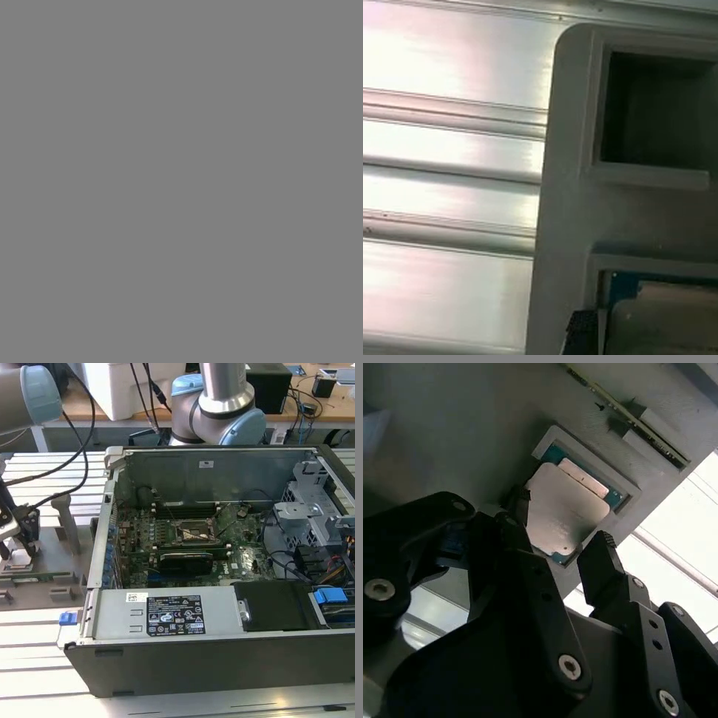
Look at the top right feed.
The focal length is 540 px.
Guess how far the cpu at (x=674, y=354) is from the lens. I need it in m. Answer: 0.155
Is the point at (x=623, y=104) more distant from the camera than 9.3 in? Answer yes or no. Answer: no
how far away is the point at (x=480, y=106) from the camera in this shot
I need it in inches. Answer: 7.2
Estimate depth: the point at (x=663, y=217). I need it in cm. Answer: 16.8
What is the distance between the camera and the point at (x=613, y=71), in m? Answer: 0.158
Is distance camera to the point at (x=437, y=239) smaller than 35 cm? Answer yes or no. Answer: yes
